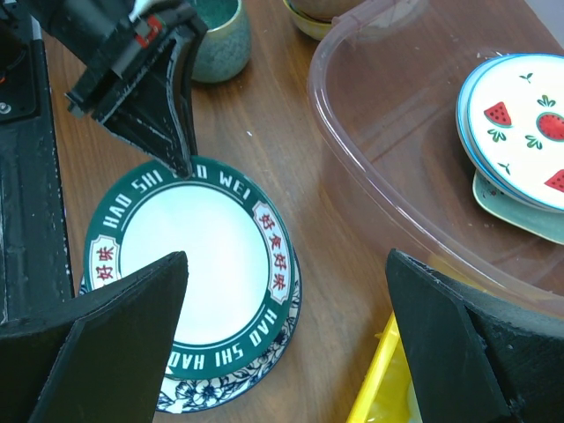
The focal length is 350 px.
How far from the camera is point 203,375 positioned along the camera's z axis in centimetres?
29.6

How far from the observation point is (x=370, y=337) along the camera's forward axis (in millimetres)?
347

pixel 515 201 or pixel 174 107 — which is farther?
pixel 515 201

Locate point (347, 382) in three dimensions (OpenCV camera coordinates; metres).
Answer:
(0.056, 0.159, 0.331)

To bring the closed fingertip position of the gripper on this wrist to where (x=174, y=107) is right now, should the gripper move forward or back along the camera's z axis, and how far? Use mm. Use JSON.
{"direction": "forward", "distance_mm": 110}

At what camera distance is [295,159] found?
41.8cm

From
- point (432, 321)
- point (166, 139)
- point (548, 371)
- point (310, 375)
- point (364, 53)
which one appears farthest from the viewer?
point (364, 53)

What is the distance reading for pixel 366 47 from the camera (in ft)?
1.596

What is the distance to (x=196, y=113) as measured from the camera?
0.437 metres

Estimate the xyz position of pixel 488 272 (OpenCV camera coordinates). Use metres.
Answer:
(0.123, 0.034, 0.211)

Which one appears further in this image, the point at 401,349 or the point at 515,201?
the point at 515,201

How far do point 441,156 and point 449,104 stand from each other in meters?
0.083

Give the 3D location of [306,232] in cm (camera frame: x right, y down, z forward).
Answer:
(1.9, 1.7, 38.5)

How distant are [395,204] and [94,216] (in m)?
0.261

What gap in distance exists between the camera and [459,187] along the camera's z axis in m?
0.410

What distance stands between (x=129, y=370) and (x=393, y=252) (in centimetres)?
10.3

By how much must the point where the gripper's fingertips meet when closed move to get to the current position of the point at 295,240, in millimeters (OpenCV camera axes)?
(9, 8, 232)

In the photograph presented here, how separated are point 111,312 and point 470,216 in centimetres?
40.1

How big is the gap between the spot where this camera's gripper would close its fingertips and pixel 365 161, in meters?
0.118

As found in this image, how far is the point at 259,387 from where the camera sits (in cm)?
32.8

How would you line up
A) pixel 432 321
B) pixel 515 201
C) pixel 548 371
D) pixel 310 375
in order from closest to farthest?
1. pixel 548 371
2. pixel 432 321
3. pixel 310 375
4. pixel 515 201

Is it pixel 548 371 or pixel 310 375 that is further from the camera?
pixel 310 375

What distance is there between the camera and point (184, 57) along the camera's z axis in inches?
9.71

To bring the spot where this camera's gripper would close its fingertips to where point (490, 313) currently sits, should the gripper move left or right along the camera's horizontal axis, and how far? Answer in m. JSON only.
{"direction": "right", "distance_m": 0.048}

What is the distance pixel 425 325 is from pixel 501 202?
0.323 m

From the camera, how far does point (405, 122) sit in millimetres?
441

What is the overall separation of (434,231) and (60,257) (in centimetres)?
36.7
